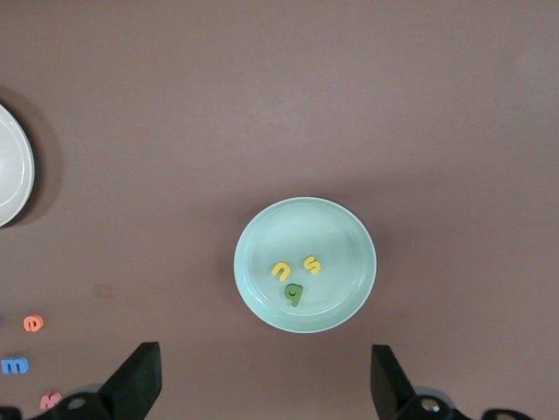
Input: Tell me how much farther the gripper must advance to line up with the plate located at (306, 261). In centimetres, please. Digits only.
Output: 34.7
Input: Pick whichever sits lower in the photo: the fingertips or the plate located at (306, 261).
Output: the fingertips
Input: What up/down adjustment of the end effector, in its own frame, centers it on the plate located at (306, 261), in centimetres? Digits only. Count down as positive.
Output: 3.5
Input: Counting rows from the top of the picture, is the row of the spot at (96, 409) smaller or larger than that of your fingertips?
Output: larger
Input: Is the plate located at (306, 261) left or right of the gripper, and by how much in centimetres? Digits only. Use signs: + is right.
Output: 3.3
